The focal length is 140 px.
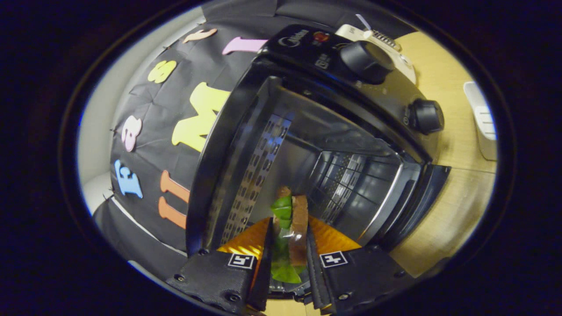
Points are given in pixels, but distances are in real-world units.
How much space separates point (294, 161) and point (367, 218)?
0.736 feet

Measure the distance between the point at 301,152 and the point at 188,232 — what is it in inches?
11.05

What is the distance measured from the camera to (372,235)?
10.2 centimetres

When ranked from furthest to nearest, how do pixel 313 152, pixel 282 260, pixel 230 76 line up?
pixel 230 76 → pixel 313 152 → pixel 282 260

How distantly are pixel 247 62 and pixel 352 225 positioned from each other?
30.28 inches

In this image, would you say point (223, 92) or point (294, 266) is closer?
point (294, 266)

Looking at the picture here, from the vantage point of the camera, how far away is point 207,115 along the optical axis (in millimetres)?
547

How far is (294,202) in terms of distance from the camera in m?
0.120

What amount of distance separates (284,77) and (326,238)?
0.124 meters

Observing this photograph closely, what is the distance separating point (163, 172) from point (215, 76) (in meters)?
0.626

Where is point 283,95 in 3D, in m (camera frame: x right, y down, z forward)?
(0.001, -0.053, 0.090)

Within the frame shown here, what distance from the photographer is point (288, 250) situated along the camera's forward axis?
89mm

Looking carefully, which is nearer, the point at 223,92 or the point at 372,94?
the point at 372,94

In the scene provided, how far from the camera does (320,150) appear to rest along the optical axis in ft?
1.033

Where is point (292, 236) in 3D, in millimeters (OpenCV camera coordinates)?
(7, 67, 97)

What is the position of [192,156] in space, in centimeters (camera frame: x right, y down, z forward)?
(-42.1, -2.2, 56.0)

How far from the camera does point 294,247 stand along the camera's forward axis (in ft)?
0.294

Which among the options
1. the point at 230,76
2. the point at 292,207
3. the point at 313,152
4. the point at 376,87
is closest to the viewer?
the point at 376,87

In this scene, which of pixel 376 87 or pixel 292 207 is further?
pixel 292 207

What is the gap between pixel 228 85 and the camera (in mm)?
531

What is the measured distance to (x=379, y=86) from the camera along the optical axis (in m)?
0.061

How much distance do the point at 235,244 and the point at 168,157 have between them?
0.731 meters

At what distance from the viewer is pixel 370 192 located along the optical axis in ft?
0.431
